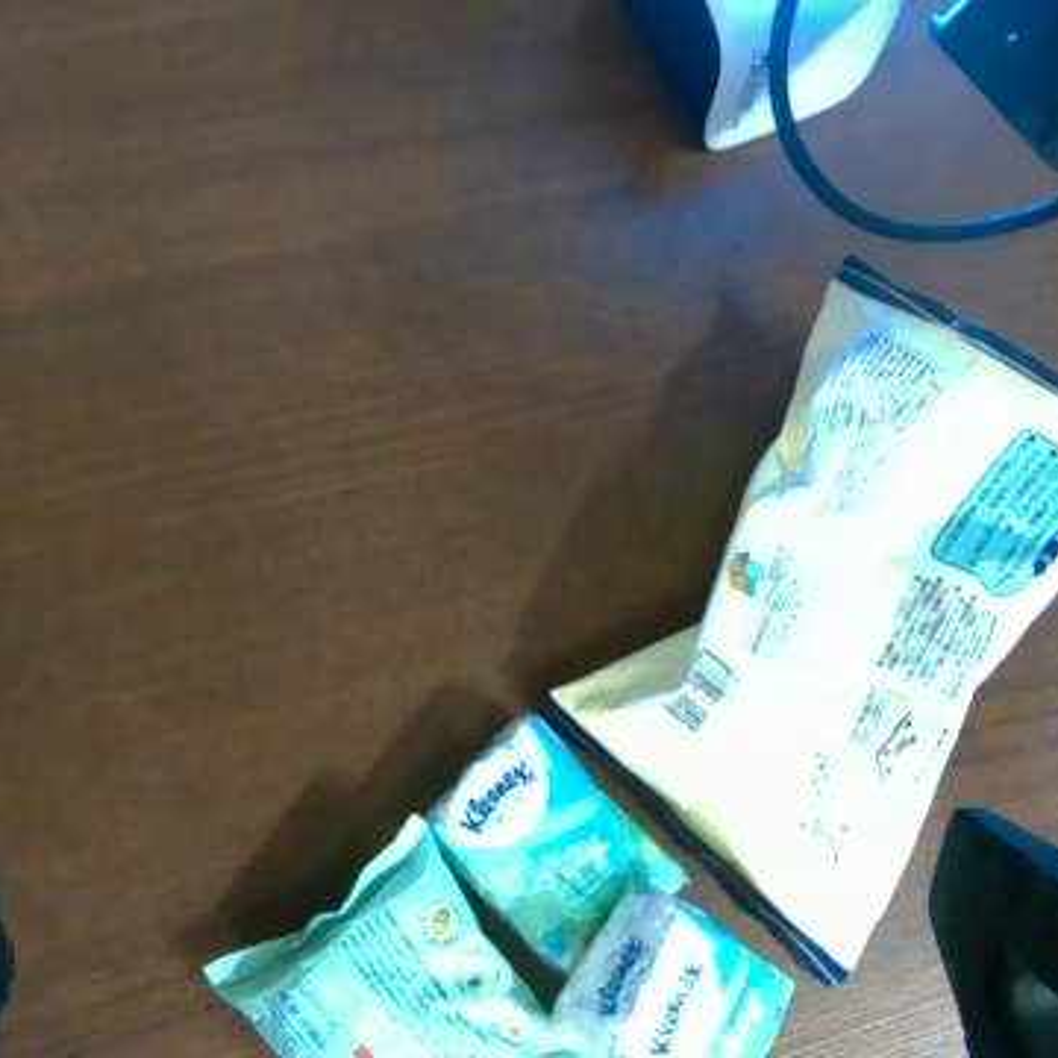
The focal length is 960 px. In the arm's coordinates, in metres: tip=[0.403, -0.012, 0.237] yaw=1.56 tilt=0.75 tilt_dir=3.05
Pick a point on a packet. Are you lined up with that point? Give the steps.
Packet: pixel (947, 480)
Spot straight below the gripper: (413, 836)
Error right in the picture ≈ 0.184 m
Error up in the picture ≈ 0.120 m
Picture right, in the arm's axes = (cos(yaw), sin(yaw)) = (cos(1.56), sin(1.56)) = (0.011, 1.000)
Picture up, in the arm's axes = (-sin(yaw), cos(yaw)) = (-1.000, 0.011)
Move = error right × picture right + error up × picture up = 0.184 × (0.011, 1.000) + 0.120 × (-1.000, 0.011) = (-0.118, 0.185) m
Target = tip + move = (0.403, -0.012) + (-0.118, 0.185) = (0.285, 0.173) m
Length of the move = √((-0.118)² + 0.185²) = 0.219 m
Lined up (within 0.02 m)? 0.219 ≥ 0.02, so no
